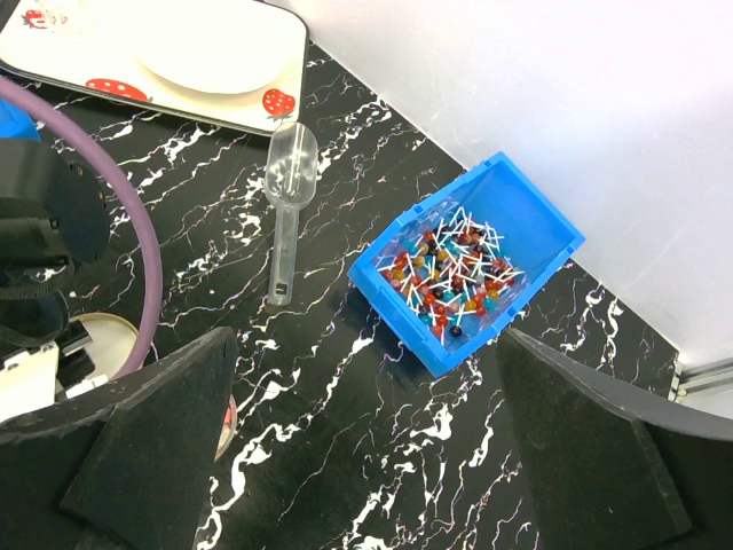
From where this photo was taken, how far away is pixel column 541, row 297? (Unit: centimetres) around 62.9 centimetres
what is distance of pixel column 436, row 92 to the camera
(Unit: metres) around 0.643 metres
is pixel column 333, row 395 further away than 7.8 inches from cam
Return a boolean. true
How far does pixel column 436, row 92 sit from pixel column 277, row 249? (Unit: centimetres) around 34.5 centimetres
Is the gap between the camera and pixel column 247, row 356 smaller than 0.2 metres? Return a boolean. false
